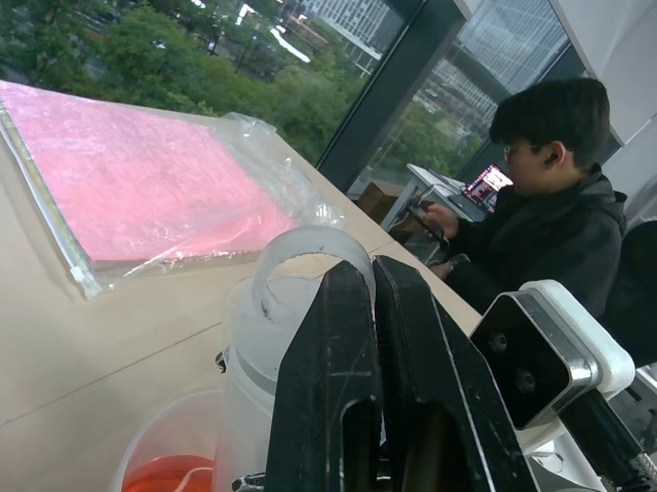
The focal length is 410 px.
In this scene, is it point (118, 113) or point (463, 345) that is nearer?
point (463, 345)

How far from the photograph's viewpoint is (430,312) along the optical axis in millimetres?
72

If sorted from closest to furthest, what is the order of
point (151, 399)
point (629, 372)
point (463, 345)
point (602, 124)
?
point (463, 345) → point (629, 372) → point (151, 399) → point (602, 124)

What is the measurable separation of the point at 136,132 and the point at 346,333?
491 millimetres

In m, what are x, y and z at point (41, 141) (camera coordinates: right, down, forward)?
(-0.279, -0.104, 0.385)

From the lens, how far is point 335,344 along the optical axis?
6.5cm

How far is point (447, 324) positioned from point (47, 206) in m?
0.38

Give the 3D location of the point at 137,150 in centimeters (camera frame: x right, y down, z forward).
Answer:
(-21.4, -11.0, 44.7)

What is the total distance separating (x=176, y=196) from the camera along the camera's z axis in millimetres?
429

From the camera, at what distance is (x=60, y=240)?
322 millimetres

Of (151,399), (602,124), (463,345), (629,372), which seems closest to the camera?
(463,345)

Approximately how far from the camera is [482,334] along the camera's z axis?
15.2 centimetres

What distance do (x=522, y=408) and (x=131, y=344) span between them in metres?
0.27

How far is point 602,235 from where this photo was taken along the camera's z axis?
82.9cm

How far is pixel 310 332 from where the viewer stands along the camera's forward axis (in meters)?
0.07

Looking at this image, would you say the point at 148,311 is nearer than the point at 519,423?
No

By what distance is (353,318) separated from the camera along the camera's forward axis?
2.75 inches

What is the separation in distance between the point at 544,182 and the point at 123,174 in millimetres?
843

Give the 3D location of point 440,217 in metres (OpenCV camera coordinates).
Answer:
(0.289, -0.079, 1.038)

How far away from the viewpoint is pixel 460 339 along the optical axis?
0.221 ft

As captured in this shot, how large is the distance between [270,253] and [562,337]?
10.3cm

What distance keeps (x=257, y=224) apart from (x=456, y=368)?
0.44 metres

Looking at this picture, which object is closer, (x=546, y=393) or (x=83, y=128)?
(x=546, y=393)
